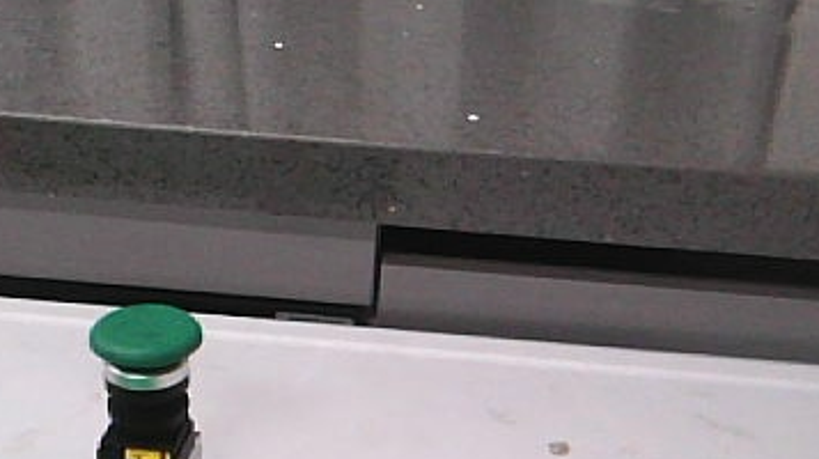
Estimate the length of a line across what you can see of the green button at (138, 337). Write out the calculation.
Actual size ~ 3.7 cm
Opposite edges: (90, 337), (200, 337)
Size in the image = 200 - 90 = 110 px
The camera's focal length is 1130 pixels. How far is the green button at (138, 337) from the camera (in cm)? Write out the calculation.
Distance from the camera = focal length * actual size / size in the image = 1130 * 3.7 / 110 = 38.0 cm
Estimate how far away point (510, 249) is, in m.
0.546
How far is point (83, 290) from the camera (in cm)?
57.4
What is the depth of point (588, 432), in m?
0.480
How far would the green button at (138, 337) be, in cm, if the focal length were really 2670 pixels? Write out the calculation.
Distance from the camera = focal length * actual size / size in the image = 2670 * 3.7 / 110 = 89.8 cm
